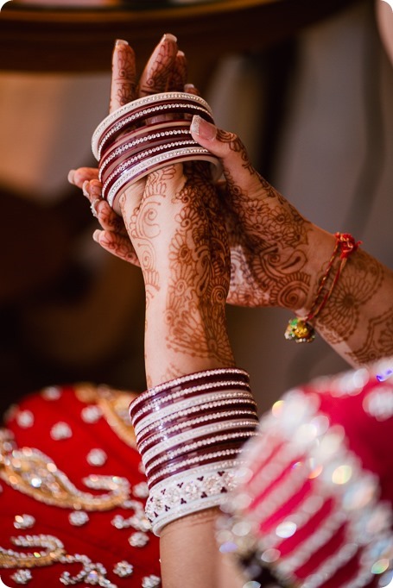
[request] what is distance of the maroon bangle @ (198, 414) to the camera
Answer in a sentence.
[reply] That's 53.1 cm.
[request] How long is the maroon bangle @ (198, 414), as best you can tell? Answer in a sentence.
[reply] It comes to about 6.0 cm.
